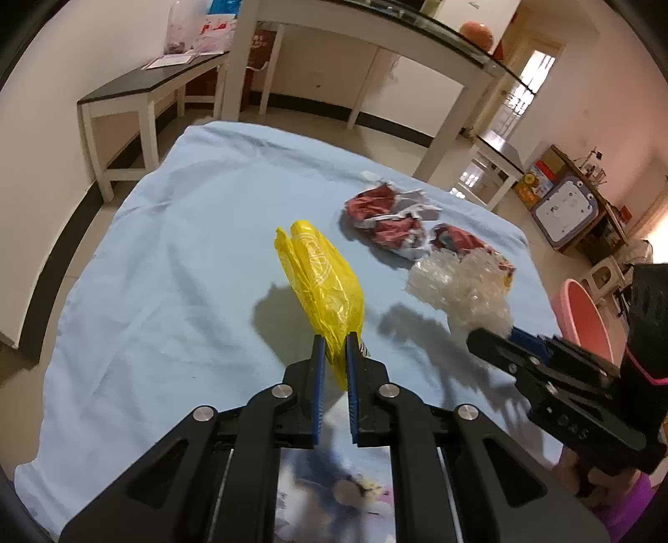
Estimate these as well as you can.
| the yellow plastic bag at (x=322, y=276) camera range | 14 cm |
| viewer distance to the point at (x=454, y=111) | 56 cm |
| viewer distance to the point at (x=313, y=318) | 13 cm |
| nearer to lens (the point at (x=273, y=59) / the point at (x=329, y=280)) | The point at (x=329, y=280) |
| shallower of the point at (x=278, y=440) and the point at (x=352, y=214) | The point at (x=278, y=440) |
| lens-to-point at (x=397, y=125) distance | 168 cm |
